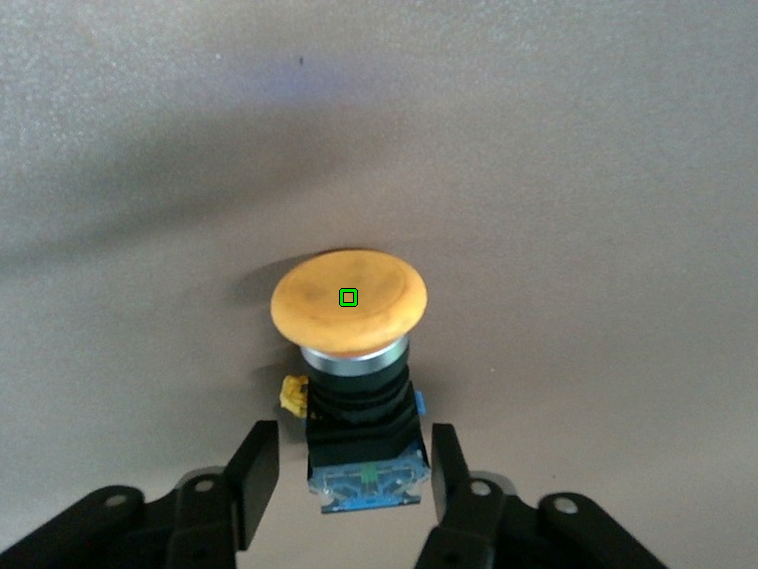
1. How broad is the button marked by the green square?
About 3.9 cm.
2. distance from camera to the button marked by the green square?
About 11.1 cm.
